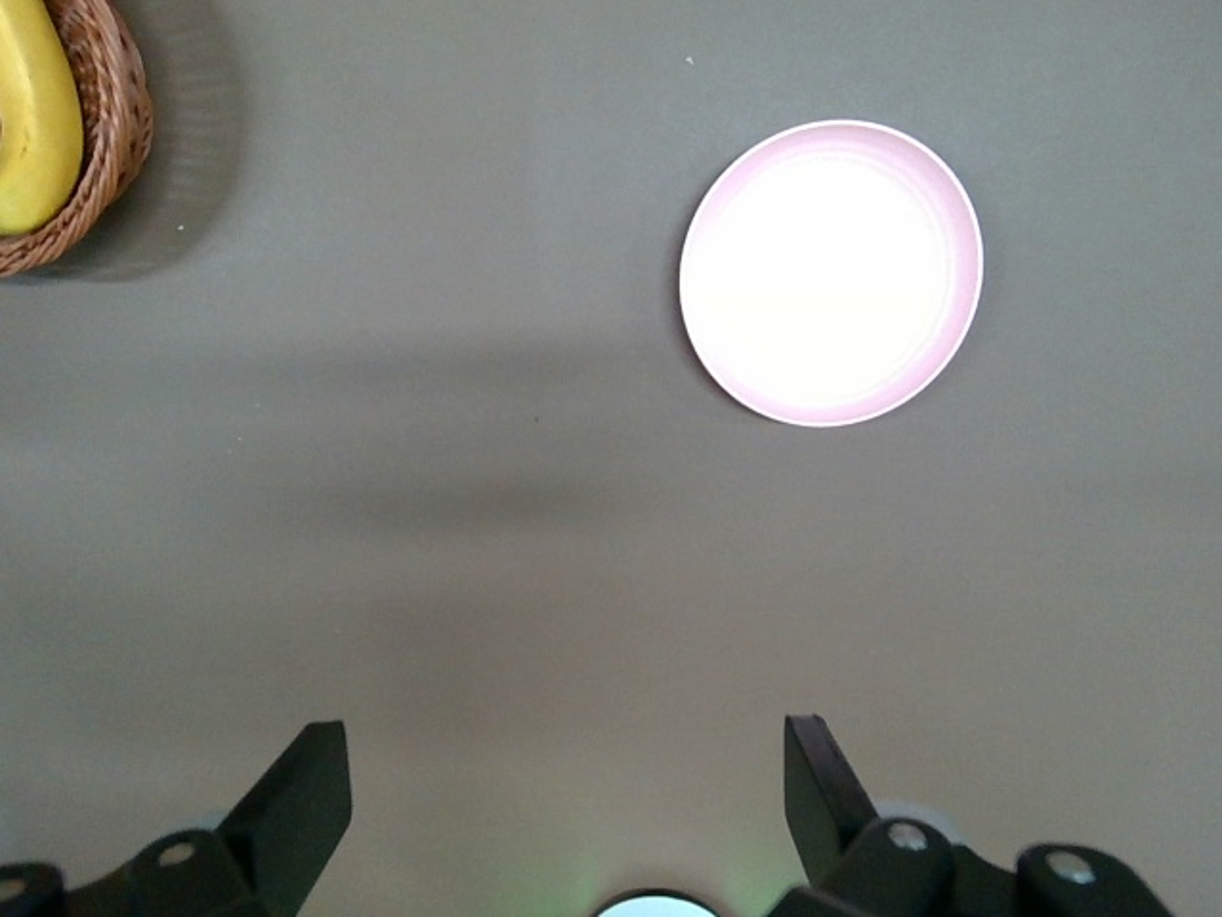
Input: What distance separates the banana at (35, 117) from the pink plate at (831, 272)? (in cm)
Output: About 51.6 cm.
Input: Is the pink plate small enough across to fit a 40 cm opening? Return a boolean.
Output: true
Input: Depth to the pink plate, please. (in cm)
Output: Approximately 49.6 cm.
